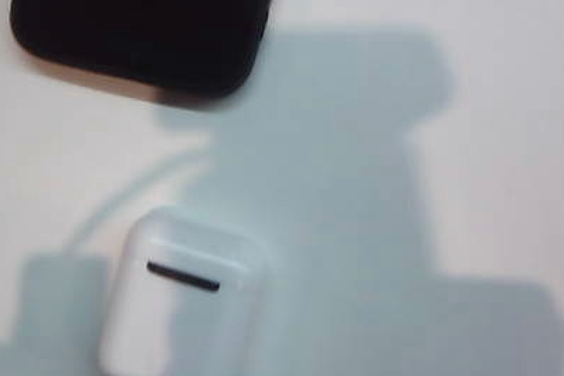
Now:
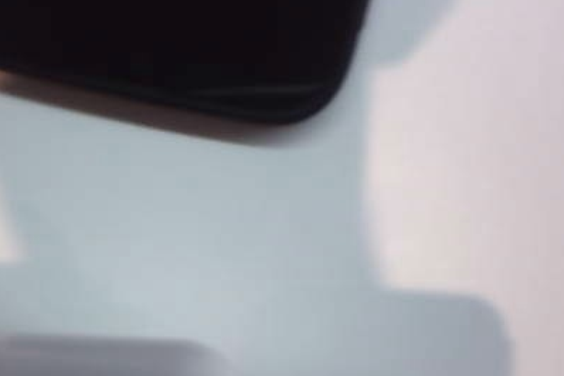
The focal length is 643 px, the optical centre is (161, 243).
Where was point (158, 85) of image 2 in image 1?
[139, 68]
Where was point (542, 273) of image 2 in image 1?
[365, 186]
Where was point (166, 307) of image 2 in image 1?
[140, 209]
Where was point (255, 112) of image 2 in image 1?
[195, 84]
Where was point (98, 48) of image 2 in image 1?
[105, 46]
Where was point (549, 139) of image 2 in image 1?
[368, 104]
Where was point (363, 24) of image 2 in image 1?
[258, 35]
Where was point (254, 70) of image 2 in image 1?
[194, 59]
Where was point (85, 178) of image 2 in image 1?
[95, 127]
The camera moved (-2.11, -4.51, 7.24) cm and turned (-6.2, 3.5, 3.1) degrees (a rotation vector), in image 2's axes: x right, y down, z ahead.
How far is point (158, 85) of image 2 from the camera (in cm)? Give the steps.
Same point in image 1: (139, 68)
Lens distortion: small
Without the rotation = (139, 68) rotated by (6.2, -3.5, -3.1) degrees = (86, -8)
Shift in y = -8 - 85 = -93 px
Pixels from centre = -8 - 243 = -251 px
Depth = (focal length * move down - pixels from centre * move ahead) / shift = (643 * (-4.51) - (-251) * 7.24) / (-93) = (-2899.93 - (-1817.24)) / (-93) = -1082.69 / (-93) = 11.6 cm
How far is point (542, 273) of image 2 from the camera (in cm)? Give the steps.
Same point in image 1: (365, 186)
Lens distortion: small
Without the rotation = (365, 186) rotated by (6.2, -3.5, -3.1) degrees = (320, 107)
Shift in x = 320 - 542 = -222 px
Pixels from centre = 320 - 161 = 159 px
Depth = (focal length * move right - pixels from centre * move ahead) / shift = (643 * (-2.11) - 159 * 7.24) / (-222) = (-1356.73 - 1151.16) / (-222) = -2507.89 / (-222) = 11.3 cm
